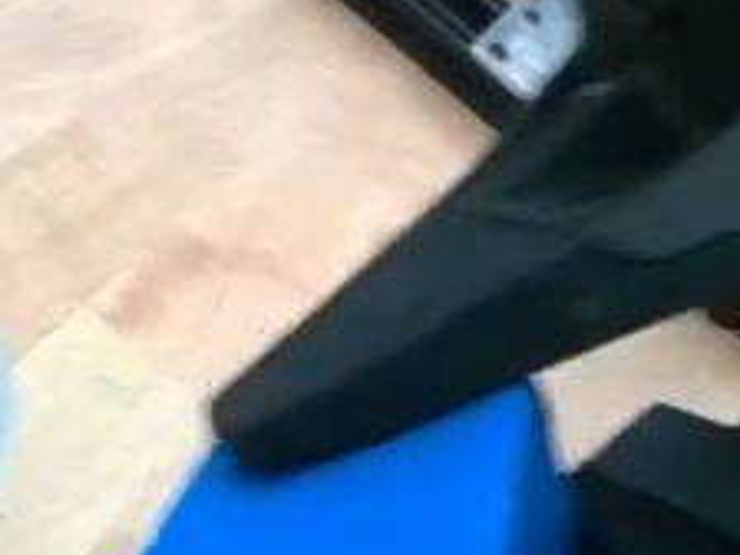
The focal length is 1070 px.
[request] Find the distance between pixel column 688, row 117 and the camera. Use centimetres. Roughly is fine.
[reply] 12 cm
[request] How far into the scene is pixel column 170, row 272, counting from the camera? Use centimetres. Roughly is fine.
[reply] 32 cm
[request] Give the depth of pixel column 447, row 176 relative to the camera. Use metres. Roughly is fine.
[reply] 0.43 m
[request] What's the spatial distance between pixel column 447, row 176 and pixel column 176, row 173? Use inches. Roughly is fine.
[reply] 5 in
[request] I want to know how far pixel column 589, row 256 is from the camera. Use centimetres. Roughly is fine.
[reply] 10 cm
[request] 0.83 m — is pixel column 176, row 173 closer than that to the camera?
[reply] yes
